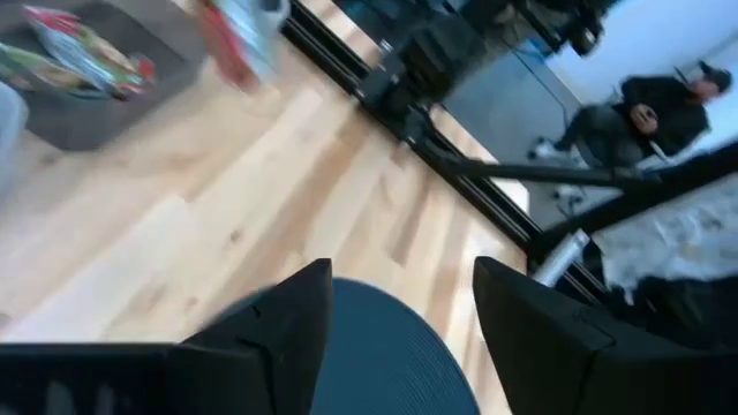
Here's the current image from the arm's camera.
Measured sideways from the fingers, the position of the wrapper seen at (121, 75) is 234 millimeters left.
To be aimed dead at the wrapper seen at (121, 75), I should move in my camera view up.
The wrapper seen at (121, 75) lies ahead of the gripper tips, along the gripper axis, by 254 millimeters.
